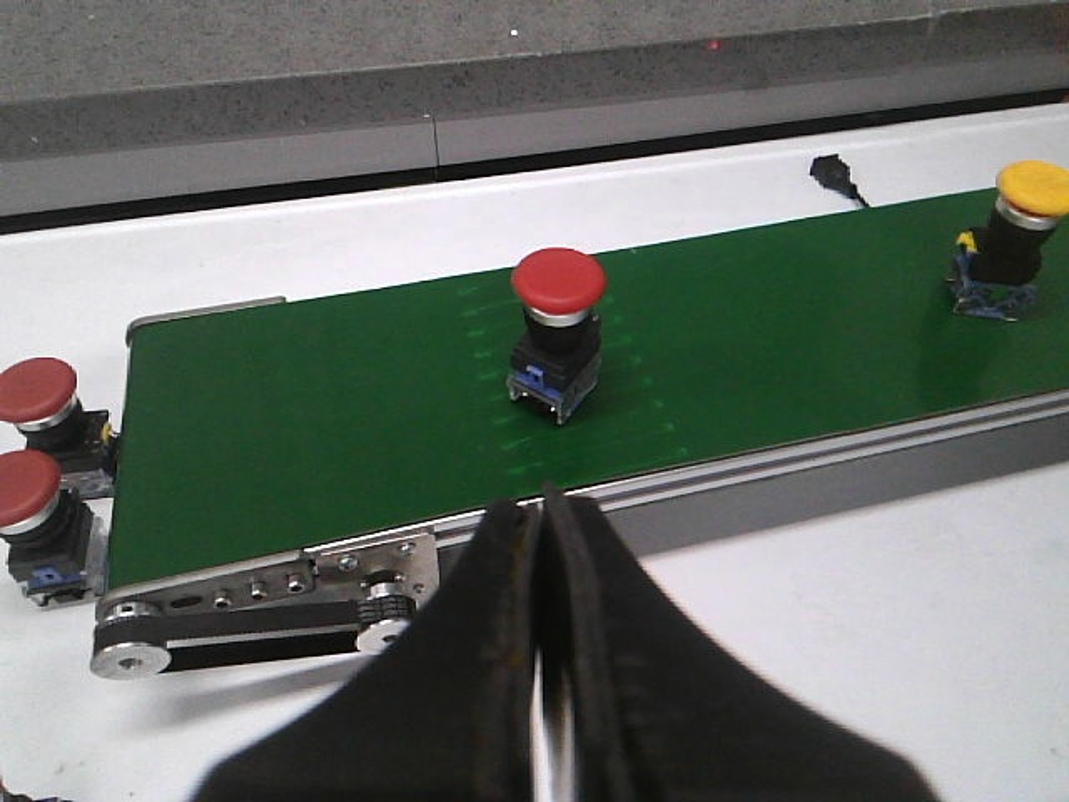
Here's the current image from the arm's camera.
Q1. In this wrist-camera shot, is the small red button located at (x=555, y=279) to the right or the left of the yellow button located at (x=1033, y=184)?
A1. Left.

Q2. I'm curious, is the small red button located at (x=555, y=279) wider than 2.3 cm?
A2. Yes.

